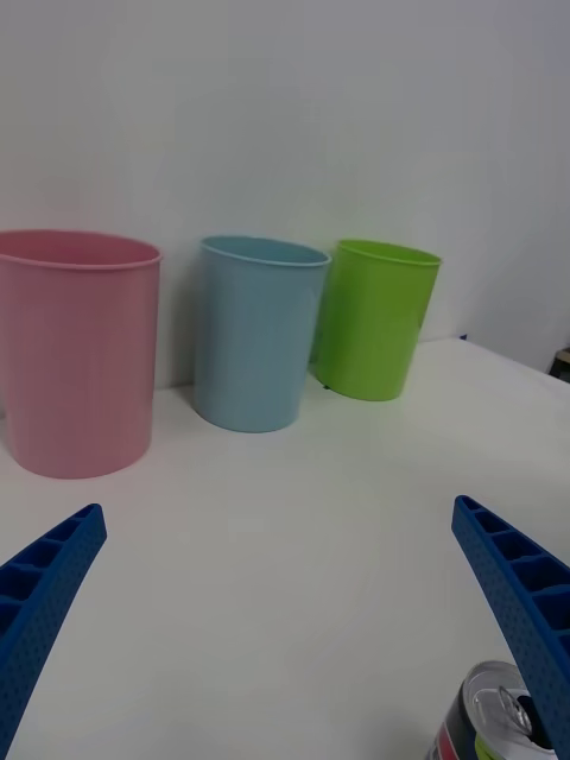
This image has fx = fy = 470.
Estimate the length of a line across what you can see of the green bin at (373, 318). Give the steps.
Actual size ≈ 26.7 cm
Edge pixels: (350, 396), (390, 245)
Apparent size = √((390 − 350)² + (396 − 245)²) = 156 px
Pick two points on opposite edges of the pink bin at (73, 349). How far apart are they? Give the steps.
Actual size ≈ 27.0 cm
Edge pixels: (80, 232), (80, 477)
Apparent size = 477 − 232 = 245 px
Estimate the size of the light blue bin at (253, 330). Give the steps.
Actual size ≈ 26.7 cm
Edge pixels: (230, 430), (268, 239)
Apparent size = √((268 − 230)² + (430 − 239)²) = 195 px
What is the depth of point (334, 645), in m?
0.351
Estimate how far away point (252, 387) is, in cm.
58.2
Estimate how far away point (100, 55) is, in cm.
47.1
